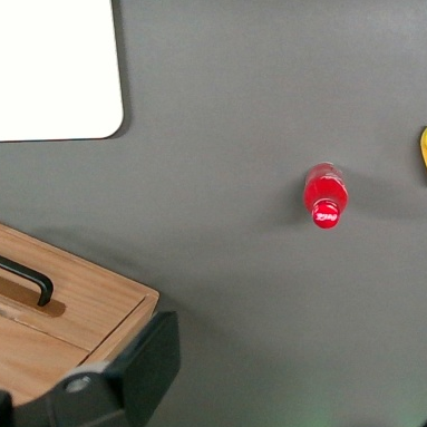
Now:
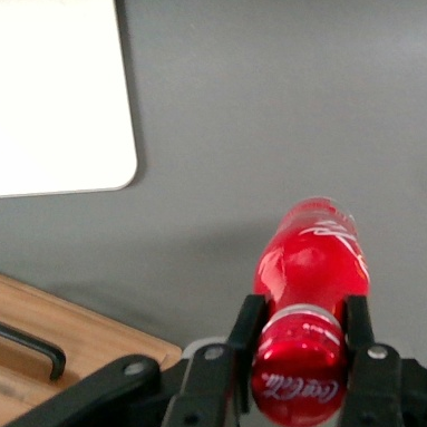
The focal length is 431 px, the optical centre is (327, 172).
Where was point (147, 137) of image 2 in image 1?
[134, 92]
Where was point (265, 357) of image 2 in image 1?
moved
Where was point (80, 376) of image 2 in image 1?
[66, 306]
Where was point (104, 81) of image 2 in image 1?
[94, 37]
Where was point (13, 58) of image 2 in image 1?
[6, 10]
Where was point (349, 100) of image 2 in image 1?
[322, 66]
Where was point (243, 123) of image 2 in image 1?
[224, 82]
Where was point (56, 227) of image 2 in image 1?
[42, 174]
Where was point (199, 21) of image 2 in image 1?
out of view
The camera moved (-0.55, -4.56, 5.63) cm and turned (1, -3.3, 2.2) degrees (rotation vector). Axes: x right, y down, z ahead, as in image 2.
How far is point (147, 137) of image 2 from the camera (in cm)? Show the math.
Same point in image 1: (134, 92)
Lens distortion: small
Corrected for the turn = (134, 92) rotated by (-1, 3.3, -2.2) degrees = (161, 108)
Disparity in y = 108 − 137 = -29 px
Pixels from centre = 108 − 172 = -64 px
Depth = (focal length × move down − pixels from centre × move ahead) ÷ disparity = (431 × (-4.56) − (-64) × 5.63) ÷ (-29) = (-1965.36 − (-360.32)) ÷ (-29) = -1605.04 ÷ (-29) = 55.3 cm
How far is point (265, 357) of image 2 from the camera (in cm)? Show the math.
Same point in image 1: it moved, so can't triangulate
Depth by eye ≈ 11.7 cm
